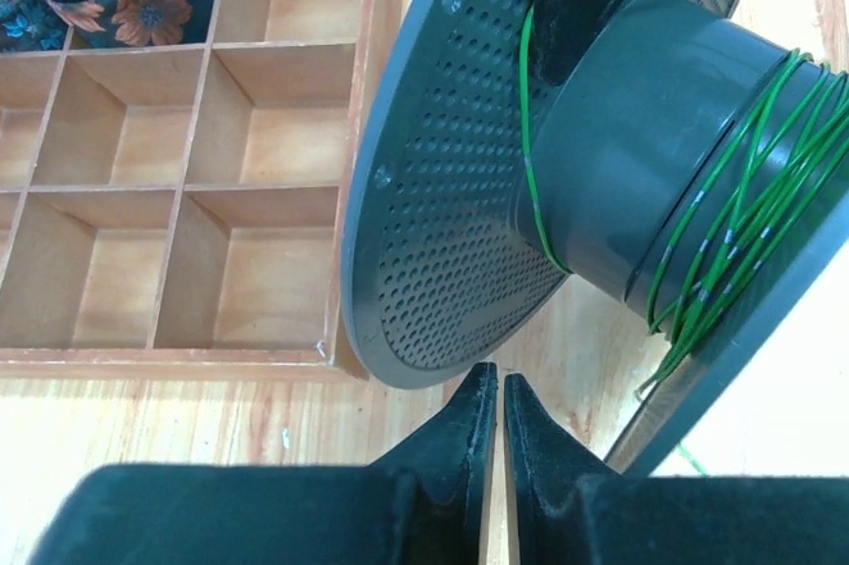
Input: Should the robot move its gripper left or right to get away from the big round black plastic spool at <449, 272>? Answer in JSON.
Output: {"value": "right"}
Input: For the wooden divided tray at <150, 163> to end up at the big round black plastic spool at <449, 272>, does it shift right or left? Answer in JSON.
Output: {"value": "right"}
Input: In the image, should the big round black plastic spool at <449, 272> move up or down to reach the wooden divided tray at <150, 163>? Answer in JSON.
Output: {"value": "up"}
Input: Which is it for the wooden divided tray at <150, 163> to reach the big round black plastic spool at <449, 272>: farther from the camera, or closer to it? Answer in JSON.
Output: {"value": "closer"}
